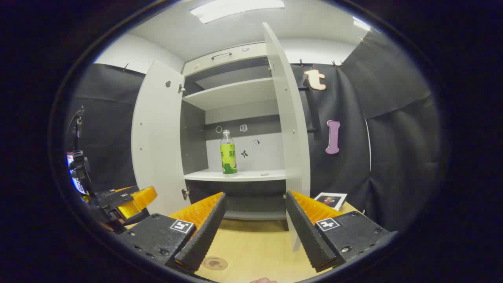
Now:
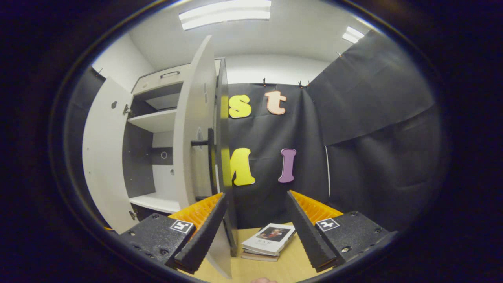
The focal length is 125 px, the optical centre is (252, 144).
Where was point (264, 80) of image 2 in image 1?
[300, 60]
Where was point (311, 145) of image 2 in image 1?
[353, 118]
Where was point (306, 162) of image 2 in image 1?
[349, 135]
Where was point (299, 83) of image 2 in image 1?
[333, 63]
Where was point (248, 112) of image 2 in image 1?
hidden
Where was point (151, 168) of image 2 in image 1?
[205, 143]
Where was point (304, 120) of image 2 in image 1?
[344, 96]
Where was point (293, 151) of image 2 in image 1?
[337, 123]
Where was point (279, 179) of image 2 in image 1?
[327, 150]
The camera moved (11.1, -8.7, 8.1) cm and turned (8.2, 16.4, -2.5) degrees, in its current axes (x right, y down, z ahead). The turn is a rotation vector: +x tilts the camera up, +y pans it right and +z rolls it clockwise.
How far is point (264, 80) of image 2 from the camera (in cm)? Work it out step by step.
Same point in image 1: (300, 60)
Lens distortion: too large to triangulate
Estimated depth ≈ 104.8 cm
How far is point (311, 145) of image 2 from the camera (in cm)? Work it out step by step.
Same point in image 1: (353, 118)
Lens distortion: too large to triangulate
Estimated depth ≈ 89.0 cm
